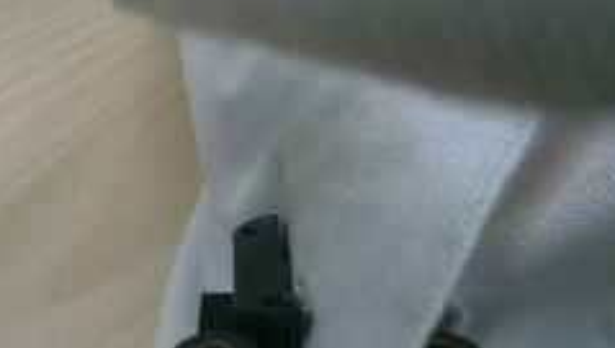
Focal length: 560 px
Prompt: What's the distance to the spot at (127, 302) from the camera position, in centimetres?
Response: That's 11.6 cm.

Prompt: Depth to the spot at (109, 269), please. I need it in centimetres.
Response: About 11.9 cm.

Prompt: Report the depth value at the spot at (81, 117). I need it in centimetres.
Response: Approximately 14.3 cm.

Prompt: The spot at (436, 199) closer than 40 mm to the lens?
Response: Nope

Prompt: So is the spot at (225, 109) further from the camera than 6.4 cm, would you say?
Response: Yep

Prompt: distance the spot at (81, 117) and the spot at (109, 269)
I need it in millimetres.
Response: About 46 mm, straight-line.

